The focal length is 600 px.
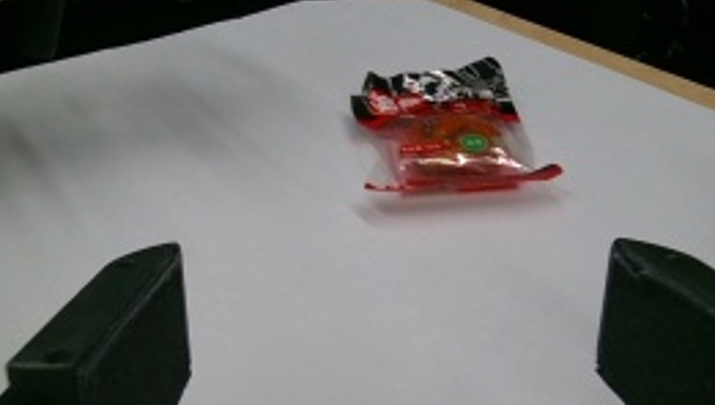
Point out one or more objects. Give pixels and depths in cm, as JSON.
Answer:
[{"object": "packet", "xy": [456, 124], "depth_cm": 39.4}]

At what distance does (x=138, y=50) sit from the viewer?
1.815 ft

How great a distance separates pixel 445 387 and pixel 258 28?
1.457 ft

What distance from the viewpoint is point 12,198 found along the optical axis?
0.372 m

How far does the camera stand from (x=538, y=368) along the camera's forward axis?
0.260 m

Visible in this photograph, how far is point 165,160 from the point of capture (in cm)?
40.4

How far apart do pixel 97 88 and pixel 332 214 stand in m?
0.265

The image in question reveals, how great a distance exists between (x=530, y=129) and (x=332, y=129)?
0.460 ft

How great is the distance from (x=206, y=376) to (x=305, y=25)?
0.420 metres

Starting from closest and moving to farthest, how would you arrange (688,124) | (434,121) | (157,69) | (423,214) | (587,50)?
(423,214), (434,121), (688,124), (157,69), (587,50)

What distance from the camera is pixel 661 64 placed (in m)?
1.871

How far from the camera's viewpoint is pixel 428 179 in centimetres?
35.8

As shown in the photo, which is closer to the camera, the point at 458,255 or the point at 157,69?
the point at 458,255

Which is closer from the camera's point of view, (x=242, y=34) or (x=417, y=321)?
(x=417, y=321)

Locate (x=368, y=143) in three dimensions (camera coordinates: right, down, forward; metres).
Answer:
(0.007, -0.040, 0.416)

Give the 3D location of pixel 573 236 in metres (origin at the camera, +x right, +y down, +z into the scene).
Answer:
(0.121, 0.019, 0.334)

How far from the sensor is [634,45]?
64.62 inches

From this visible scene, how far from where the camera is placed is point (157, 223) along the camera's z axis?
348 millimetres
